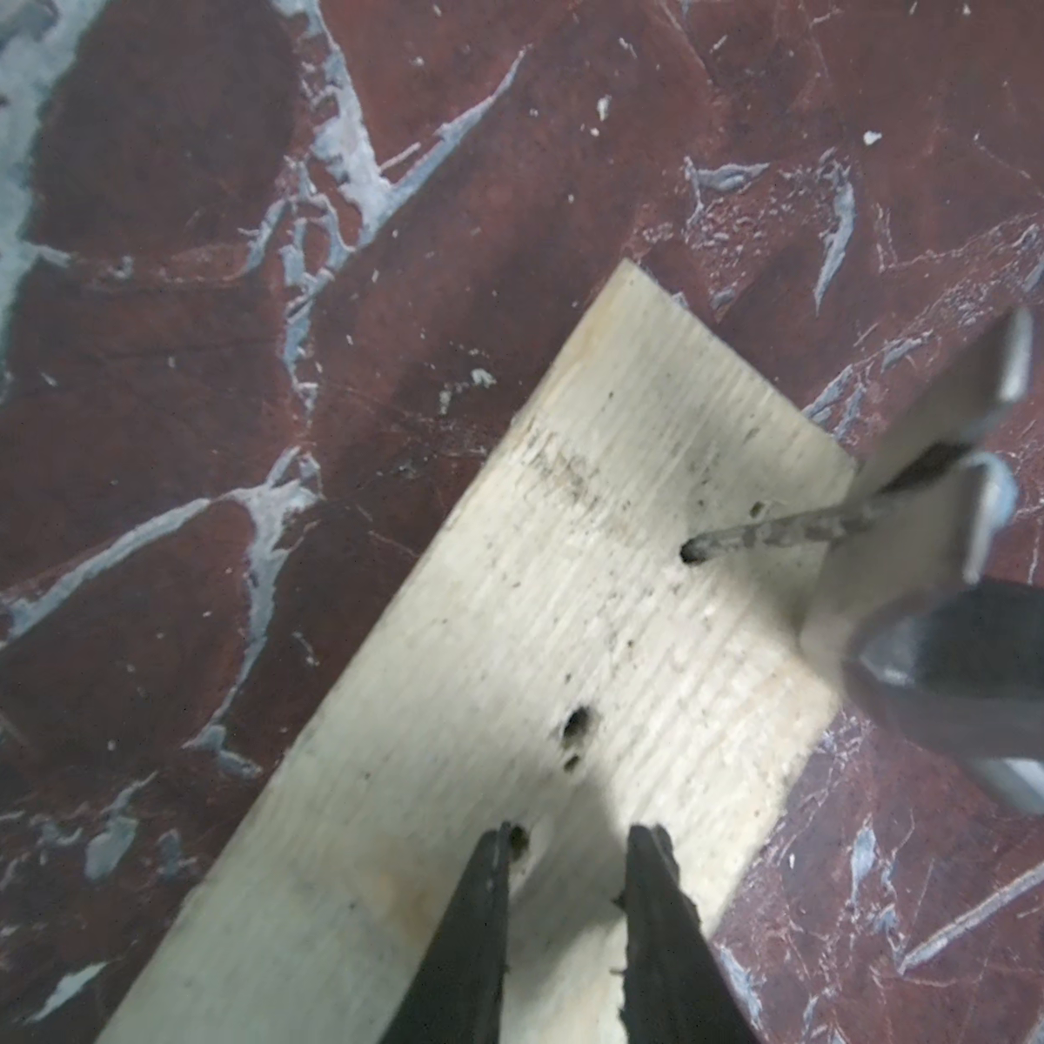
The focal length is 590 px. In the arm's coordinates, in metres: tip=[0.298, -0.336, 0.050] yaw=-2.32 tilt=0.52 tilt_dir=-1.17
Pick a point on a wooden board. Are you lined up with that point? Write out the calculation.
Wooden board: at (546, 678)
Where the gripper would land: (562, 840)
Error right in the image ≈ -0.002 m
Error up in the image ≈ 0.026 m
Image right, in the arm's axes = (cos(yaw), sin(yaw)) = (cos(-2.32), sin(-2.32)) = (-0.681, -0.732)
Image up, in the arm's axes = (-sin(yaw), cos(yaw)) = (0.732, -0.681)
Move = error right · image right + error up · image up = -0.002 · (-0.681, -0.732) + 0.026 · (0.732, -0.681) = (0.020, -0.016) m
Goal = tip + move = (0.298, -0.336) + (0.020, -0.016) = (0.318, -0.352) m
Distance to move = √(0.020² + (-0.016)²) = 0.026 m
Lined up (within 0.02 m)? 0.026 ≥ 0.02, so no
